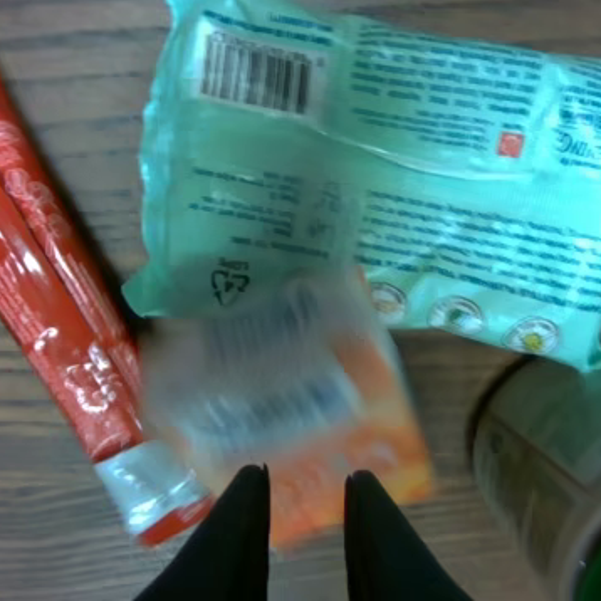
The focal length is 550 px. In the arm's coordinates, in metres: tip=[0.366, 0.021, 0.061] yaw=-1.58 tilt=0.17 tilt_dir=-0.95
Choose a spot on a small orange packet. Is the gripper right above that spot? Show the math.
Small orange packet: pixel (292, 334)
Going straight down, the gripper lands at: (299, 433)
Gap right in the image ≈ 0.000 m
Gap up in the image ≈ 0.017 m
Image right, in the arm's axes = (cos(yaw), sin(yaw)) = (cos(-1.58), sin(-1.58)) = (-0.009, -1.000)
Image up, in the arm's axes = (-sin(yaw), cos(yaw)) = (1.000, -0.009)
Move = gap right × image right + gap up × image up = 0.000 × (-0.009, -1.000) + 0.017 × (1.000, -0.009) = (0.017, 0.000) m
New position = tip + move = (0.366, 0.021) + (0.017, 0.000) = (0.383, 0.021) m
Length of the move = √(0.017² + 0.000²) = 0.017 m
Lined up (within 0.02 m)? 0.017 < 0.02, so yes
